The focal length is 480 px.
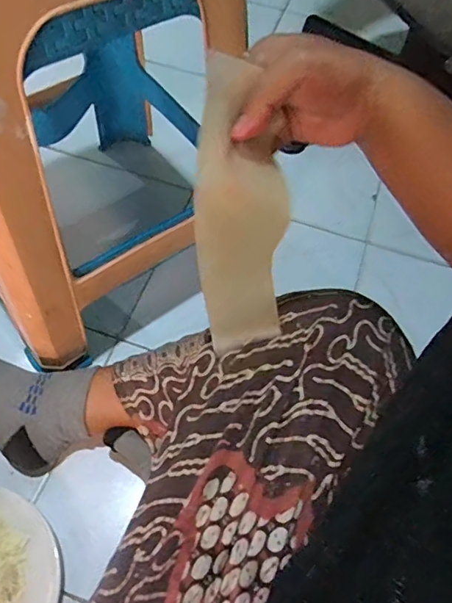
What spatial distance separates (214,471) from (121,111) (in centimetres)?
63.1

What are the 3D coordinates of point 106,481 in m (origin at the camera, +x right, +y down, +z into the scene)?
(-0.146, 0.220, 0.584)

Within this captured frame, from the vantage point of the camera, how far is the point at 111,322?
710 mm

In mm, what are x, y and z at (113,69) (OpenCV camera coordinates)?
(-168, -347, 731)

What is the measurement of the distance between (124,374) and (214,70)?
0.35 meters

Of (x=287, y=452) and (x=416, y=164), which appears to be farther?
(x=287, y=452)

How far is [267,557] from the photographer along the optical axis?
368mm

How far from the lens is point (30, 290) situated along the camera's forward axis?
0.51 m

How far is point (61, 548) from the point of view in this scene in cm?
54.6

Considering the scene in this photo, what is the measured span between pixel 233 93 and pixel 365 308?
250 millimetres

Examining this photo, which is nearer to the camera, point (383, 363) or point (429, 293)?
point (383, 363)

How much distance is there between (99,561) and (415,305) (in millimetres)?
613

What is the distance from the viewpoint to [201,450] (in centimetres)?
41.8

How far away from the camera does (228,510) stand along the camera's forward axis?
1.261 feet

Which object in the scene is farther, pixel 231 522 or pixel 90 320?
pixel 90 320

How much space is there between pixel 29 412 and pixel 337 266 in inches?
20.67

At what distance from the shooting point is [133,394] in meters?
0.53

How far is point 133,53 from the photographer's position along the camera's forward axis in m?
0.71

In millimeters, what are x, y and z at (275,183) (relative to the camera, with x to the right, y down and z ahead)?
(35, -84, 347)

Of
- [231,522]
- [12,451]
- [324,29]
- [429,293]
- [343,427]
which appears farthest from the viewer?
[324,29]

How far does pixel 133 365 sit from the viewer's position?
548 mm

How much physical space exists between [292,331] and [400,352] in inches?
4.00

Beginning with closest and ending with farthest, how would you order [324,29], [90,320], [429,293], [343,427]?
[343,427] → [90,320] → [429,293] → [324,29]
